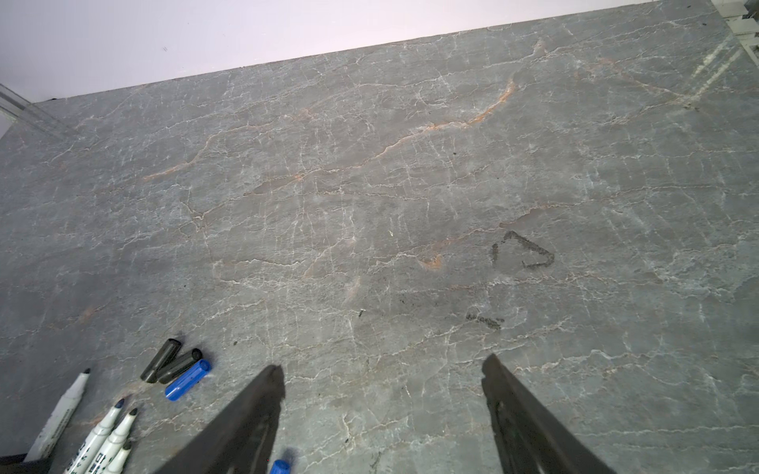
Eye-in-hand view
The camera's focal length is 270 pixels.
> How far would my fingertips travel in a straight line to get to the blue pen cap at pixel (196, 372)? Round it.
About 0.22 m
> How far do the fingertips need to slide left or right to match up with the white marker pen at pixel (109, 450)? Round it.
Left: 0.23 m
> How much do I need to move up or down, in my own frame, to center the gripper on the white marker pen at pixel (109, 450)? Round it.
Down: 0.16 m
> How much reach is still needed along the approach axis to get level with the white marker pen at pixel (109, 450)? Round it.
About 0.06 m
